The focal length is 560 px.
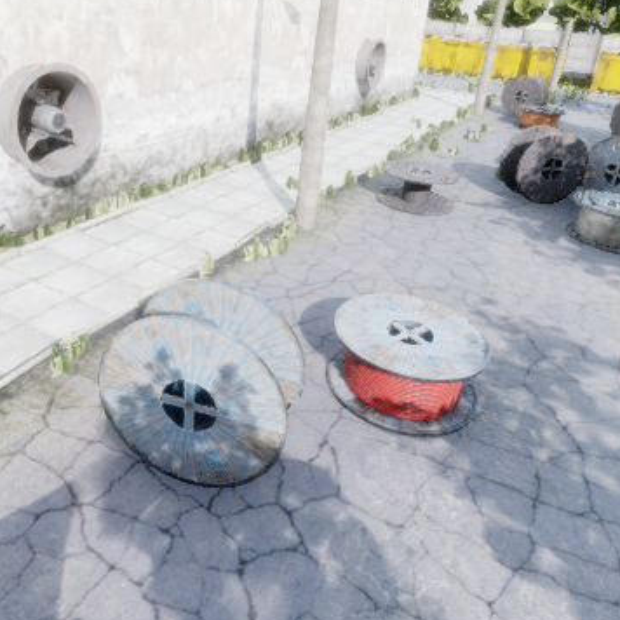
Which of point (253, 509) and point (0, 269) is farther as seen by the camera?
point (0, 269)

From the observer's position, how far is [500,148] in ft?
73.2

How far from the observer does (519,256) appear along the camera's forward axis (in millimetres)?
12994

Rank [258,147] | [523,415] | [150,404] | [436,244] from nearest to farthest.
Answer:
[150,404], [523,415], [436,244], [258,147]

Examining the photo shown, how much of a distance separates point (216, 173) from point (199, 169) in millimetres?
574

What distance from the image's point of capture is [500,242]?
44.6ft

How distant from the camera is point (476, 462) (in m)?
7.33

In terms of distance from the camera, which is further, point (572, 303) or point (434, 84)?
point (434, 84)

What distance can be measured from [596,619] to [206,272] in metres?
7.42

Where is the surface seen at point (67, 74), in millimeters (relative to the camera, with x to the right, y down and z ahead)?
(-4818, -4669, 10027)

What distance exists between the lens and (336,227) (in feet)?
43.8

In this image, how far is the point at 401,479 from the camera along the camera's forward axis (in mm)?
6912

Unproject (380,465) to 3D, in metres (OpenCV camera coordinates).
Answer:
(0.78, 1.77, 7.04)

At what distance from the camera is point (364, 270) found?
11484 mm

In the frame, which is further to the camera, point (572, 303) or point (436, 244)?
point (436, 244)

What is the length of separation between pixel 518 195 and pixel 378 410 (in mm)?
11626

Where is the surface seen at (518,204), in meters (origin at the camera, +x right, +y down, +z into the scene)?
(5.81, -3.09, 16.28)

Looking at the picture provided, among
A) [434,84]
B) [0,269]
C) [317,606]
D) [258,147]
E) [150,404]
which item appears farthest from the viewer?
[434,84]

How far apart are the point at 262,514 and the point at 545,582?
2782mm

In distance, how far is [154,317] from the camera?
5404mm

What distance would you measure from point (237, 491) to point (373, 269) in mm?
6270

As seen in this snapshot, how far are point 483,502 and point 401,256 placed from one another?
6.36m

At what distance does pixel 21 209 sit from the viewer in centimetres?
1072
